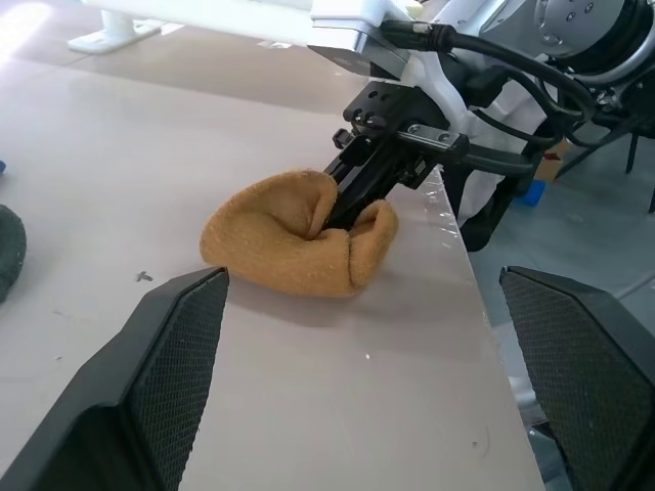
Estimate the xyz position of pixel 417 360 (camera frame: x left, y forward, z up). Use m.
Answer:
(-0.040, 0.183, -0.052)

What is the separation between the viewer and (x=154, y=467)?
63 millimetres

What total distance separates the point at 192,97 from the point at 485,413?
0.382 metres

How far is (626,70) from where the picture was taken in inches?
10.41

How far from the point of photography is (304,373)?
16.9 cm

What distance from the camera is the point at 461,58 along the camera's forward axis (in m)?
0.220

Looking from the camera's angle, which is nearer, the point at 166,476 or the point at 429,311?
the point at 166,476

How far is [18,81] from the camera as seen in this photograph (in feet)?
1.239

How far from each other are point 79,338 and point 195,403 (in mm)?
120

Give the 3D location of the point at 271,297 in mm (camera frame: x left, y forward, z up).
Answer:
(28, 202, -25)

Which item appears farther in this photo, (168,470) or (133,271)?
(133,271)

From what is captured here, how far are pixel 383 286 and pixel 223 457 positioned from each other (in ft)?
0.380

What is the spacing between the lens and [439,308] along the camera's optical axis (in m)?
0.211

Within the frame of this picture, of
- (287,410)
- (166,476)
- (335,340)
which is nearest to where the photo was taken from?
(166,476)

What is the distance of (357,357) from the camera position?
0.588ft

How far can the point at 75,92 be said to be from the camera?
374 millimetres

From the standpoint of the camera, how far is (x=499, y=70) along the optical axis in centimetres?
22.2

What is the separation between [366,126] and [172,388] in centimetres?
18.1

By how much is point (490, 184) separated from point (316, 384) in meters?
0.846

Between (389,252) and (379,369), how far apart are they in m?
0.086

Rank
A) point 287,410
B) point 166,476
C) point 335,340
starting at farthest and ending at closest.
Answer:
point 335,340 > point 287,410 > point 166,476

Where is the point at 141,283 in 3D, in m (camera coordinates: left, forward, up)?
(0.092, 0.198, -0.018)

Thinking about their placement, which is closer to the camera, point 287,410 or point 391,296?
point 287,410
